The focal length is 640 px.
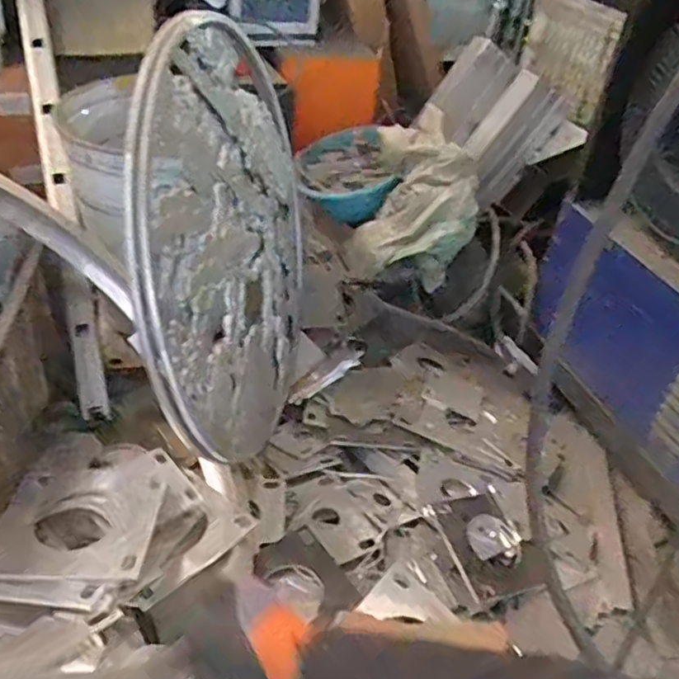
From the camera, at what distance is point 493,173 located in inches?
53.38

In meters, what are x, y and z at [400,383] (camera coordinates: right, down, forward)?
(0.101, 0.073, 1.067)

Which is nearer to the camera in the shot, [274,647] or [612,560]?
[274,647]

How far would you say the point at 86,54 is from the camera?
45.99 inches

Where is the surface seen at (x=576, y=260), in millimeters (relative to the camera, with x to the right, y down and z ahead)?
(373, -125, 1011)

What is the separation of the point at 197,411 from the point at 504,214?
33.65 inches

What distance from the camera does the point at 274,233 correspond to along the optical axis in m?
1.006

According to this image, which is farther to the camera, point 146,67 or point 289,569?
point 289,569

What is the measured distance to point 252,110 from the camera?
36.91 inches

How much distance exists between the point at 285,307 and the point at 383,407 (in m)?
0.231

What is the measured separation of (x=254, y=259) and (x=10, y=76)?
2.010 feet

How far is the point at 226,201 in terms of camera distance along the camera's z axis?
2.755ft

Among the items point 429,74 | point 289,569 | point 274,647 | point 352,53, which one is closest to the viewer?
point 274,647

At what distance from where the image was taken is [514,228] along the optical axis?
1.297m

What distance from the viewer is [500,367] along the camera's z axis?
3.693ft

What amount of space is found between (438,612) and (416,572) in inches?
2.61

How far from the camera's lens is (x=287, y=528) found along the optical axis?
835 mm

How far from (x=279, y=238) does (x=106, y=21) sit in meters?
0.549

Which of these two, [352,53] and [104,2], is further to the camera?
[352,53]

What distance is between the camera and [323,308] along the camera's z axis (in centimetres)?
117.0

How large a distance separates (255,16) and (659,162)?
86.8cm

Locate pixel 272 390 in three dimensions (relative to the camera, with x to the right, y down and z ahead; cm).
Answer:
(-10.3, 7.9, 98.6)

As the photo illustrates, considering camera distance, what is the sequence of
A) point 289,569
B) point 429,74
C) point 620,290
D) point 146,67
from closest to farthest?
point 146,67 < point 289,569 < point 620,290 < point 429,74
